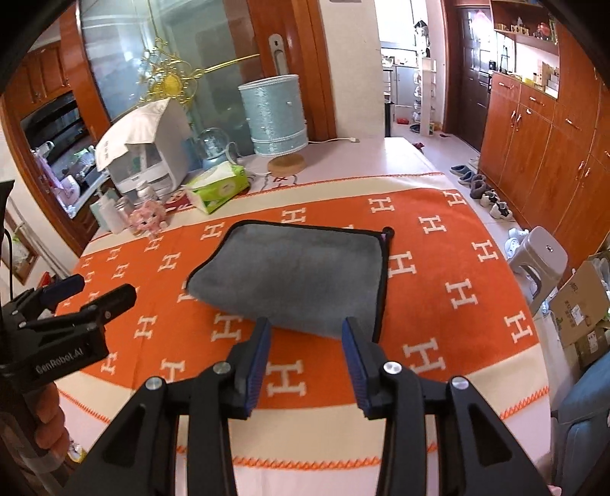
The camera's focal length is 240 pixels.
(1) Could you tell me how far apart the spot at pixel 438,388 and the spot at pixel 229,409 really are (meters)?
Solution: 0.077 metres
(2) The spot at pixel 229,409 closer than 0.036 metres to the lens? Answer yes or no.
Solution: No
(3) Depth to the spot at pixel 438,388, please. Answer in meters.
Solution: 0.069 metres
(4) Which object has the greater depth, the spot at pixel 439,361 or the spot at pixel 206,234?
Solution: The spot at pixel 206,234
